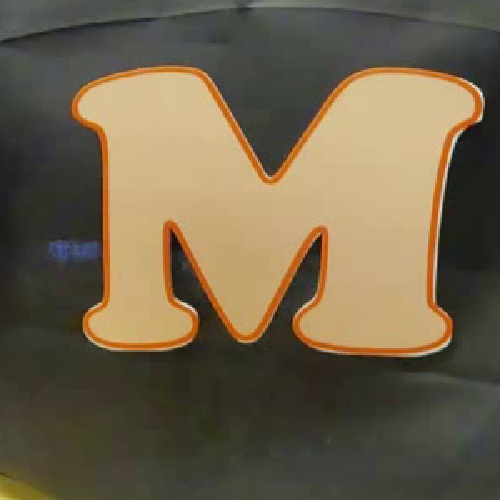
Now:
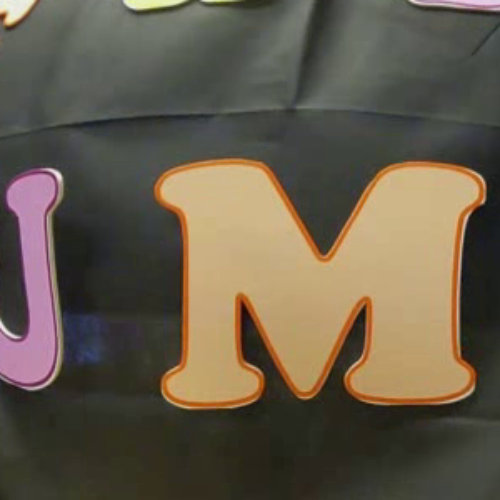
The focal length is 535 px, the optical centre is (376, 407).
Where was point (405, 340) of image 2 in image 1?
[368, 279]
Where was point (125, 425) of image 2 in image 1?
[55, 362]
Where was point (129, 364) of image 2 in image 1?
[53, 298]
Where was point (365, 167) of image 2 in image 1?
[330, 72]
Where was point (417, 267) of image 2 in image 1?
[388, 192]
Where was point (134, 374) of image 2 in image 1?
[58, 309]
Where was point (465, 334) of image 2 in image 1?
[444, 275]
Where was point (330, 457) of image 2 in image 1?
[279, 408]
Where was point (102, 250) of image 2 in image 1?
[24, 174]
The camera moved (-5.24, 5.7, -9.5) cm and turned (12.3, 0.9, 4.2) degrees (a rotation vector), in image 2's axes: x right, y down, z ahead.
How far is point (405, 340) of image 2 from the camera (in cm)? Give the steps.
Match in image 1: (368, 279)
Lens distortion: too large to triangulate
Depth by eye ≈ 56.7 cm
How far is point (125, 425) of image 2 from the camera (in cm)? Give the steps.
Match in image 1: (55, 362)
Lens distortion: too large to triangulate
Depth by eye ≈ 59.0 cm
